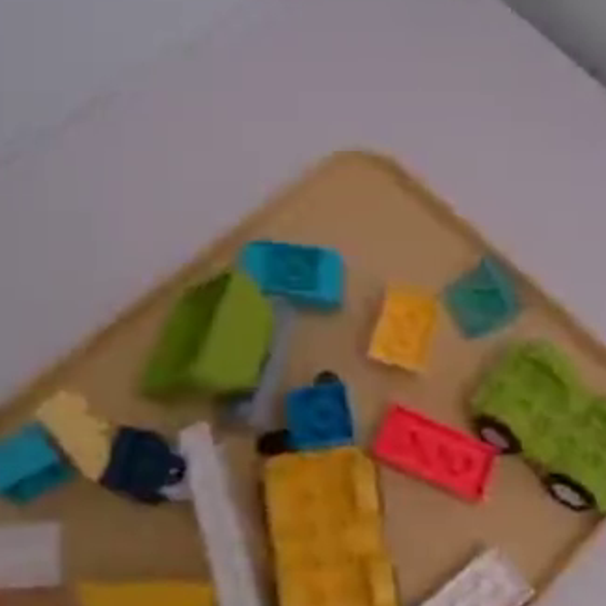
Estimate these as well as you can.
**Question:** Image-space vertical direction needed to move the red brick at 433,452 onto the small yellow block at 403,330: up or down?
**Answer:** up

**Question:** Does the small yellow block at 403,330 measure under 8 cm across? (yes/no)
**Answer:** yes

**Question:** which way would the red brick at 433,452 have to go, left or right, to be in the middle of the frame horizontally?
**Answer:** left

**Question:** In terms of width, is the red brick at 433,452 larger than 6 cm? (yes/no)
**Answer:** no

